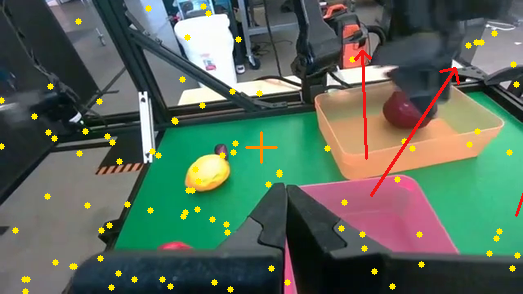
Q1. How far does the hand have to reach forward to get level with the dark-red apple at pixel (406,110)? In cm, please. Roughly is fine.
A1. 37

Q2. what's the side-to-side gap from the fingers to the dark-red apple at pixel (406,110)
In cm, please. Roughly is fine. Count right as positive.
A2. 24

